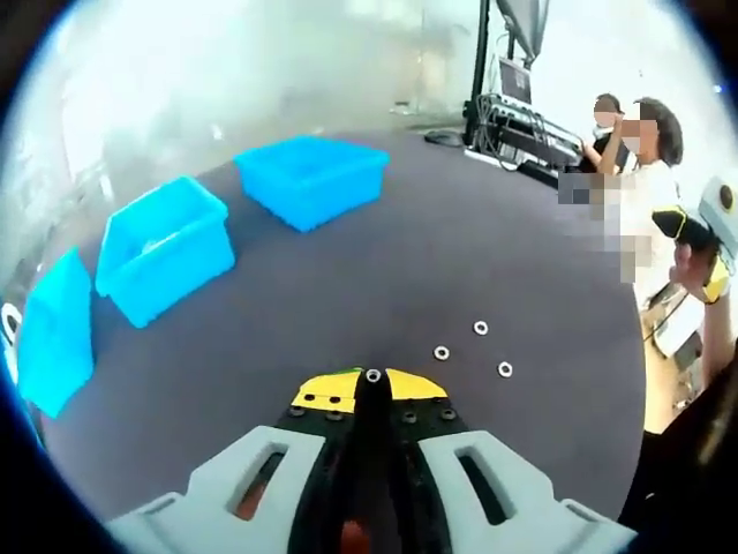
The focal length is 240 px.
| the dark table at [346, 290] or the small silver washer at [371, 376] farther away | The dark table. |
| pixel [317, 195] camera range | 20.4 centimeters. |
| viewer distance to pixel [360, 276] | 17.6 centimeters. |
